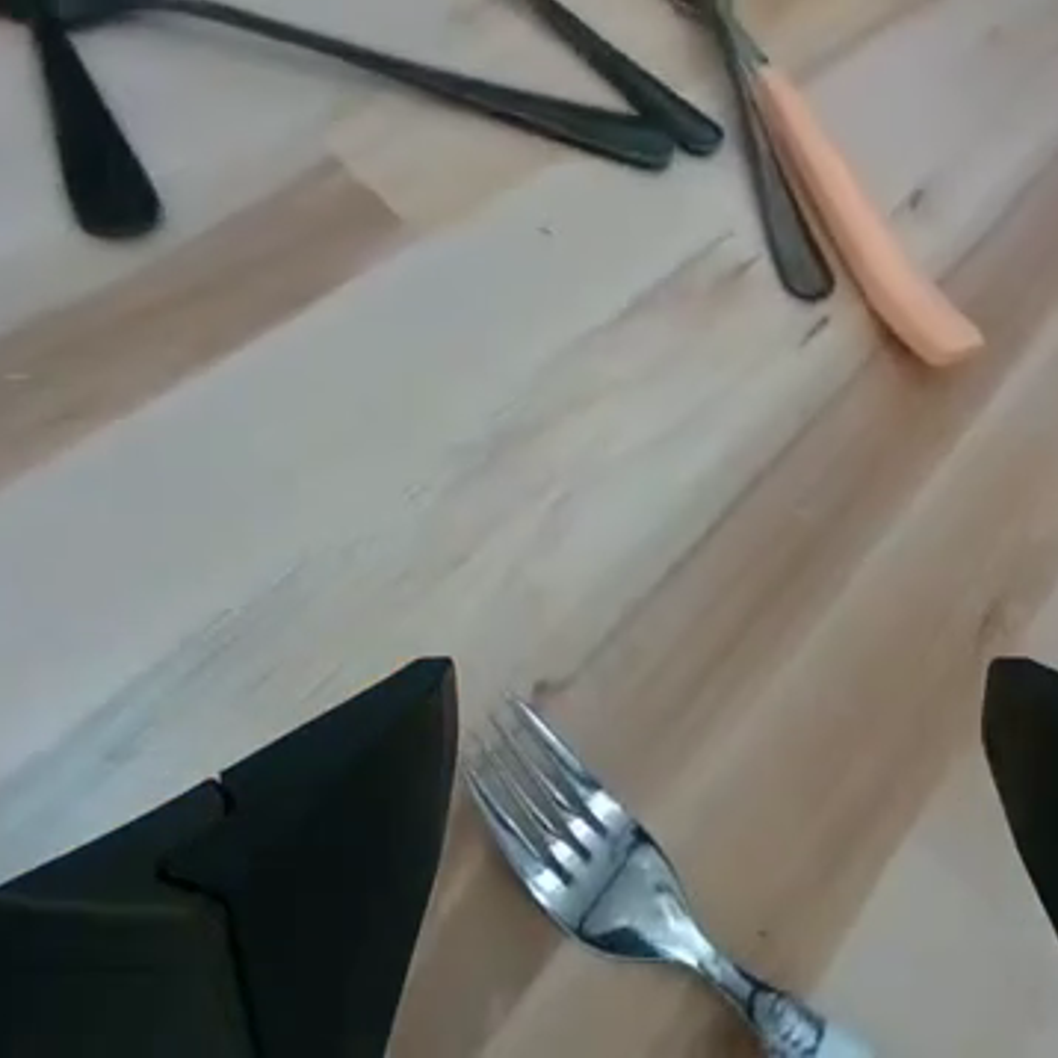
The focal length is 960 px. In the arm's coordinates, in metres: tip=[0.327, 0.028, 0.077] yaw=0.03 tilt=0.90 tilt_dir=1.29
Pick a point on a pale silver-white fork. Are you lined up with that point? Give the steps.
Pale silver-white fork: at (601, 876)
Spot straight below the gripper: (534, 833)
Offset right in the picture ~ 0.014 m
Offset up in the picture ~ -0.007 m
Picture right, in the arm's axes = (cos(yaw), sin(yaw)) = (cos(0.03), sin(0.03)) = (1.000, 0.030)
Picture up, in the arm's axes = (-sin(yaw), cos(yaw)) = (-0.030, 1.000)
Move = offset right * picture right + offset up * picture up = 0.014 * (1.000, 0.030) + (-0.007) * (-0.030, 1.000) = (0.014, -0.007) m
Target = tip + move = (0.327, 0.028) + (0.014, -0.007) = (0.341, 0.021) m
Length of the move = sqrt(0.014**2 + (-0.007)**2) = 0.016 m
Lined up (within 0.02 m)? 0.016 < 0.02, so yes
